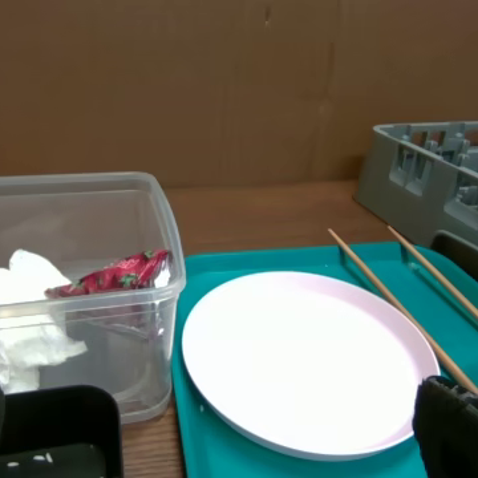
- How far must the jaws travel forward to reach the level of the white plate at [308, 359] in mm? No need to be exact.
- 188 mm
- How far must the jaws travel forward to reach the level of the teal tray at [223, 456] in mm? No need to be exact.
- 108 mm
- How far must the jaws travel forward to reach the level of the white tissue at [28, 343] in mm? No need to be exact.
- 117 mm
- vertical distance from gripper axis to the teal tray at [223, 456] (gripper frame) in mm? No need to be exact.
- 162 mm down
- Left or right of the claw is the white plate at [308, 359]?
- right
- Does the end effector need a leftward or rightward shift to align with the white tissue at [28, 343]?
- left
